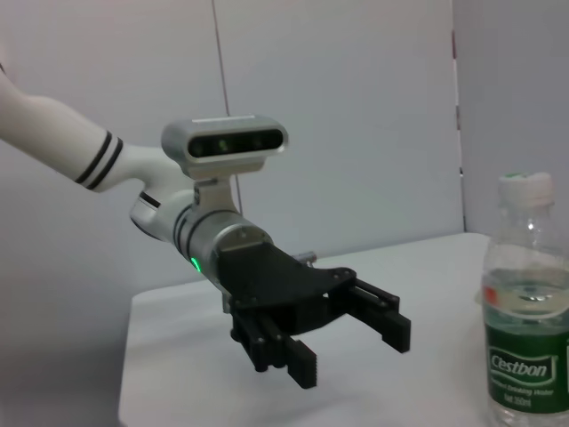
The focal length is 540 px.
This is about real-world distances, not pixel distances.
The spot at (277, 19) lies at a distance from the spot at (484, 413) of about 25.3 inches.
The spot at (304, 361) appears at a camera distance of 12.7 inches.
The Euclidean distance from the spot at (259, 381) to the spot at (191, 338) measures 5.8 inches.
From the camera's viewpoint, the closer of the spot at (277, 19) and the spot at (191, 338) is the spot at (191, 338).
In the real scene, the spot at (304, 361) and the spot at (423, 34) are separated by 28.5 inches, point to point.
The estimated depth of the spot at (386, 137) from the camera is 35.9 inches.
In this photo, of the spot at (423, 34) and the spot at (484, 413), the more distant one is the spot at (423, 34).
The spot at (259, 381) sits 19.3 inches from the camera.
